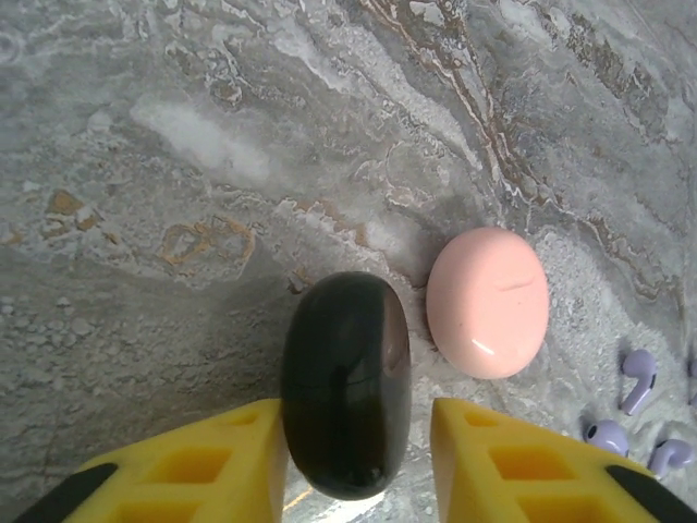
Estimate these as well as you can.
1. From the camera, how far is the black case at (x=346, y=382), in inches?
3.1
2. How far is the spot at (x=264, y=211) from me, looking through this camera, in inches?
4.4
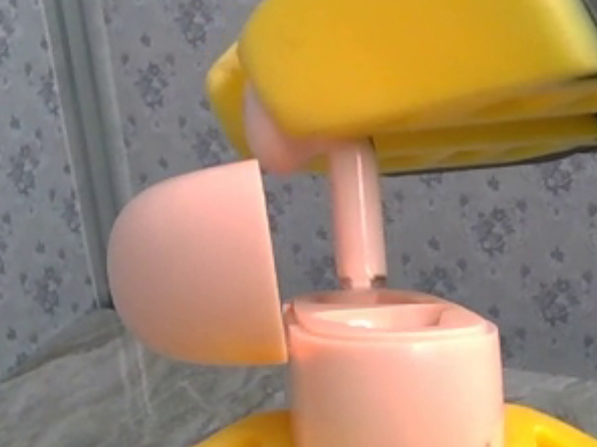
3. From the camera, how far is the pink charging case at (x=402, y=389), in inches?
2.9
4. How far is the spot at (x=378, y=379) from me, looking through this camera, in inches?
2.9
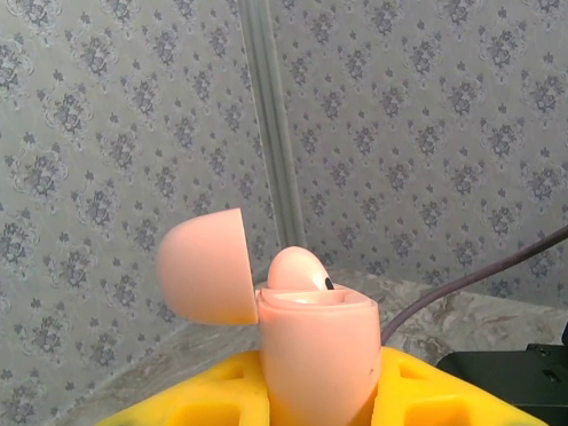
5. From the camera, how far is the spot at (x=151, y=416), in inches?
2.7
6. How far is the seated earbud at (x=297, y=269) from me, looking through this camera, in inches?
3.7
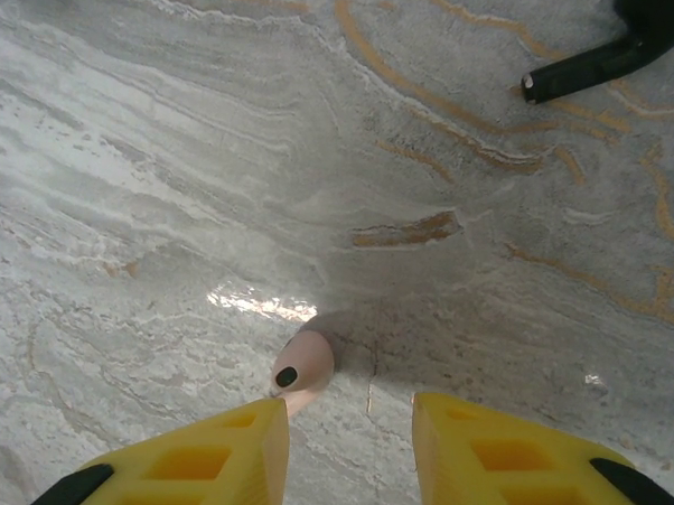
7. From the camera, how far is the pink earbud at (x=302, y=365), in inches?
3.9
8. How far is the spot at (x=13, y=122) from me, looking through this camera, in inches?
4.8
